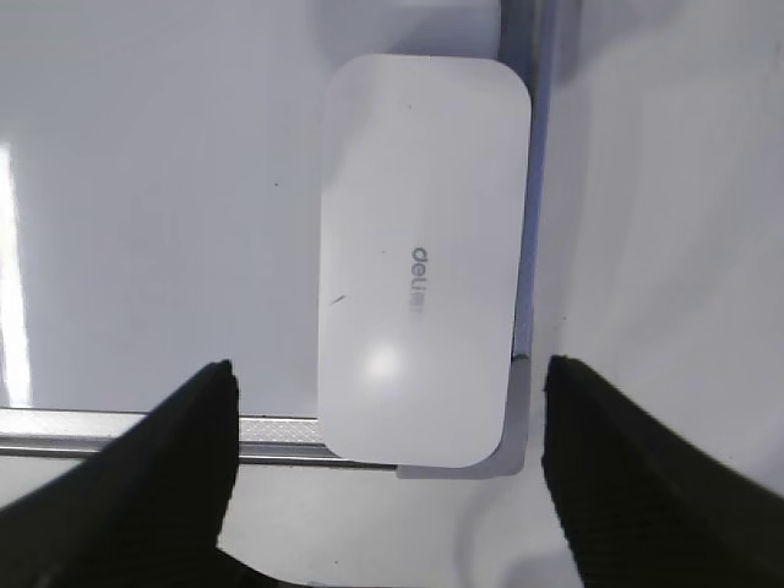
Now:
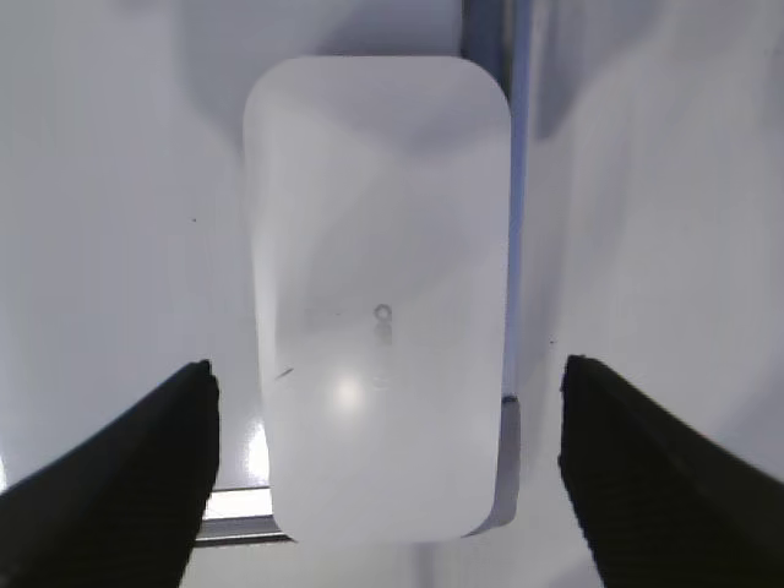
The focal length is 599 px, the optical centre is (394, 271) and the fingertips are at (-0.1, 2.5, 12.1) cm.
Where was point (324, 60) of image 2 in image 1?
[389, 58]
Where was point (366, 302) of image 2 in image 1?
[406, 244]
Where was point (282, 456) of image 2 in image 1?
[332, 371]
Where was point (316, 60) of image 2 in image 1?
[384, 58]
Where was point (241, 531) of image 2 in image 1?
[301, 454]
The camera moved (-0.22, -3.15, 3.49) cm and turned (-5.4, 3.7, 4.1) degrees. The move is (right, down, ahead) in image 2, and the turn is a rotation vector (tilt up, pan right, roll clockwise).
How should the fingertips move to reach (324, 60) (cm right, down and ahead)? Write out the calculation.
In image 1: (389, 58)
Lens distortion: small
With the camera's turn undone = (389, 58) rotated by (5.4, -3.7, -4.1) degrees = (331, -6)
Disparity in y = -6 - 60 = -66 px
Pixels from centre = -6 - 271 = -277 px
Depth = (focal length * move down - pixels from centre * move ahead) / disparity = (599 * (-3.15) - (-277) * 3.49) / (-66) = (-1886.85 - (-966.73)) / (-66) = -920.12 / (-66) = 13.9 cm
Right of the camera = (x - centre x) * depth / focal length = (324 - 394) * 13.9 / 599 = -1.6 cm
Down from the camera = (y - centre y) * depth / focal length = (60 - 271) * 13.9 / 599 = -4.9 cm
Offset = (right, down, depth) - fingertips = (-1.6, -4.9, 13.9) - (-0.1, 2.5, 12.1) = (-1.5, -7.4, 1.8) cm
Between the fingers? no
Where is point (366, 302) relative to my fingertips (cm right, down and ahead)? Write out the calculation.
In image 1: (406, 244)
Lens distortion: small
With the camera's turn undone = (406, 244) rotated by (5.4, -3.7, -4.1) degrees = (363, 188)
Disparity in y = 188 - 302 = -114 px
Pixels from centre = 188 - 271 = -83 px
Depth = (focal length * move down - pixels from centre * move ahead) / disparity = (599 * (-3.15) - (-83) * 3.49) / (-114) = (-1886.85 - (-289.67)) / (-114) = -1597.18 / (-114) = 14.0 cm
Right of the camera = (x - centre x) * depth / focal length = (366 - 394) * 14.0 / 599 = -0.7 cm
Down from the camera = (y - centre y) * depth / focal length = (302 - 271) * 14.0 / 599 = 0.7 cm
Offset = (right, down, depth) - fingertips = (-0.7, 0.7, 14.0) - (-0.1, 2.5, 12.1) = (-0.6, -1.8, 1.9) cm
Between the fingers? no
